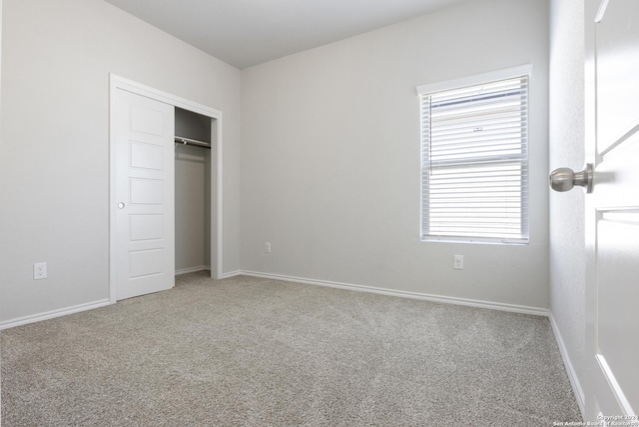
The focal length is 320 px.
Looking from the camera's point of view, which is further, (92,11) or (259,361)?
(92,11)

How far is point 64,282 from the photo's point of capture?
2.69 metres

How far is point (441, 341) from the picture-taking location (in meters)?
2.09

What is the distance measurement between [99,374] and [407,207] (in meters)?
2.67

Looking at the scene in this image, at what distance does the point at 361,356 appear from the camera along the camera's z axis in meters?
1.87

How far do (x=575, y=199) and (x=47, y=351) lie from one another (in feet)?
9.81

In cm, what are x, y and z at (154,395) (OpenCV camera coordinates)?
(-75, 82, 146)

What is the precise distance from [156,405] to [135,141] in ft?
8.71

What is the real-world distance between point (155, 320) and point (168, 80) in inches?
99.5

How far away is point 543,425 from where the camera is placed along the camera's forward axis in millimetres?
1266

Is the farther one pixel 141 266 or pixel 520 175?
pixel 141 266

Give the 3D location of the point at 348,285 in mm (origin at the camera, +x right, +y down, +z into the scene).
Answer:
(321, 783, 3521)

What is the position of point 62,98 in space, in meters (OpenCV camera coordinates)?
(-2.13, -0.95, 2.68)

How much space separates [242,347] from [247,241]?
243 centimetres

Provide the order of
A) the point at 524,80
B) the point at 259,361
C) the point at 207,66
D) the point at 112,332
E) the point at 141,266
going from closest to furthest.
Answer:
the point at 259,361 → the point at 112,332 → the point at 524,80 → the point at 141,266 → the point at 207,66

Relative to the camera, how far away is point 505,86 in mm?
2807

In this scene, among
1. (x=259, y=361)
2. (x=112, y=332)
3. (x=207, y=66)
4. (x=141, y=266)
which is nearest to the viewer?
(x=259, y=361)

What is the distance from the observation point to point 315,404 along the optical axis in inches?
55.2

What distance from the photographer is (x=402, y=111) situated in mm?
3211

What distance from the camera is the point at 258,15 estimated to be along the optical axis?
319 centimetres

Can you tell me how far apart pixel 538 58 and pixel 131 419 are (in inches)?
140

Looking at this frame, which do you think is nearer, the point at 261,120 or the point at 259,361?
the point at 259,361

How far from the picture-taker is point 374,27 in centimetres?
334
